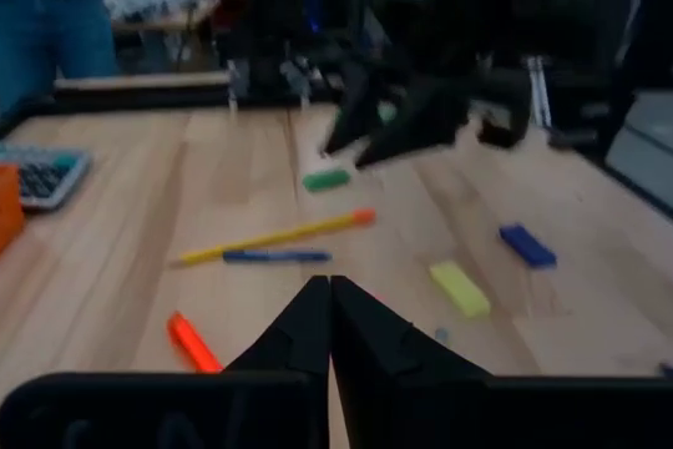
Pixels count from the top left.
Query: With respect to the TCP, which is closer, the calculator or the blue crayon @ [535, 253]?
Result: The blue crayon.
Query: Where does the yellow pencil sit laterally compared with the fingertips?
Result: Right 0.049 m.
Query: What is the projected distance from the fingertips to the yellow pencil along the approach direction?
Result: 0.258 m.
